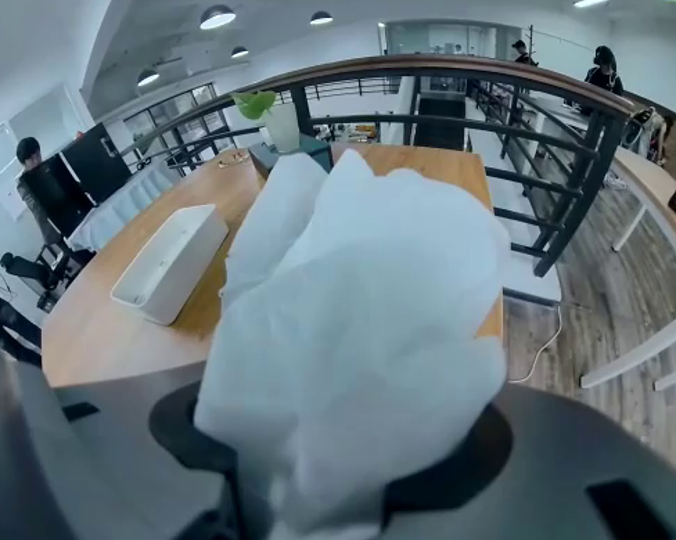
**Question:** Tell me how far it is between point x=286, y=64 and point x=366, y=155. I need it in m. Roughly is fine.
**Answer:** Straight line: 6.2 meters.

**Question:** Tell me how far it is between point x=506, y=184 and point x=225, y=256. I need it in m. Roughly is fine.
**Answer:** Straight line: 2.1 meters.

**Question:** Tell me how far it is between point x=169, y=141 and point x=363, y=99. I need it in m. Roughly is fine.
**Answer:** Straight line: 5.3 meters.

